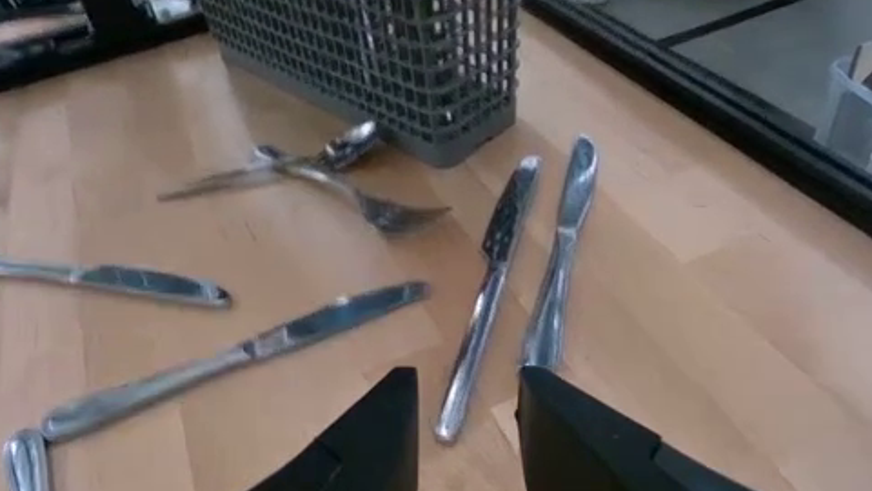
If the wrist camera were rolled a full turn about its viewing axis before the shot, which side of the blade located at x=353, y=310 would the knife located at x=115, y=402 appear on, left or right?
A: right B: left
B

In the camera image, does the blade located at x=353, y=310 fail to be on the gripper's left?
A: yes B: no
B

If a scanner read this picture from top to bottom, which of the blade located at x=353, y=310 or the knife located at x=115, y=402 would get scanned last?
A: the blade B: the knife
B

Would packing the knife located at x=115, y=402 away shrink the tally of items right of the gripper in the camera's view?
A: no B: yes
A

